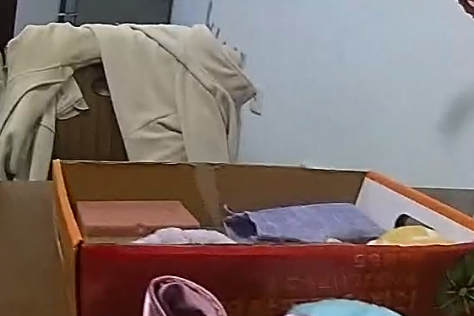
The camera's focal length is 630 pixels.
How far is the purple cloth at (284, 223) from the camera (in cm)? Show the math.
Real size: about 14.0 cm
Opposite edges: (225, 223), (375, 223)
Size in the image = 375 - 225 = 150 px
Depth = focal length * real size / size in the image = 630 * 14.0 / 150 = 58.8 cm
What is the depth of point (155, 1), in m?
2.946
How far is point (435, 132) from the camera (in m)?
1.316
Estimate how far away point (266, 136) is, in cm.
205.1
